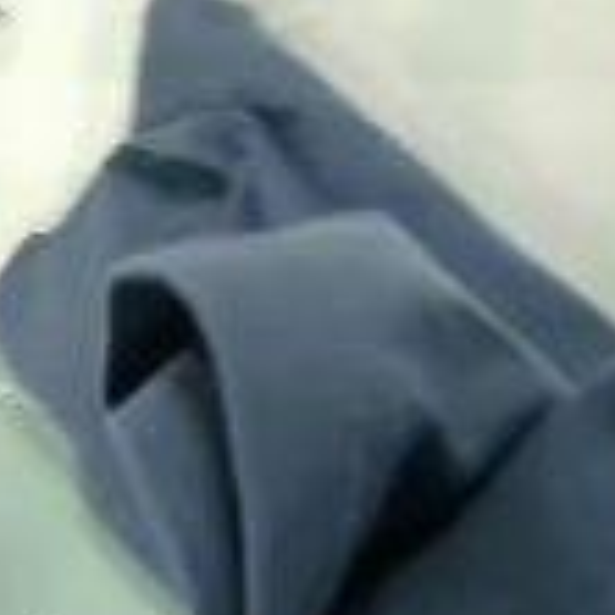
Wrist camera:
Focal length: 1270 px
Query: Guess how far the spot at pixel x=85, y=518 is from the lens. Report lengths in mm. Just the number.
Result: 511
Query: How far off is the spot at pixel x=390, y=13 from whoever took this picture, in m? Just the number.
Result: 0.473
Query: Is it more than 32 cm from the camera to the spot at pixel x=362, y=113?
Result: Yes.
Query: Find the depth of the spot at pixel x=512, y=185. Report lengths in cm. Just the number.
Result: 43.6
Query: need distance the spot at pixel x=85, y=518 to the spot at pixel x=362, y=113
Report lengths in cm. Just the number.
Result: 19.4
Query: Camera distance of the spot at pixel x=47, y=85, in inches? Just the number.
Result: 22.2
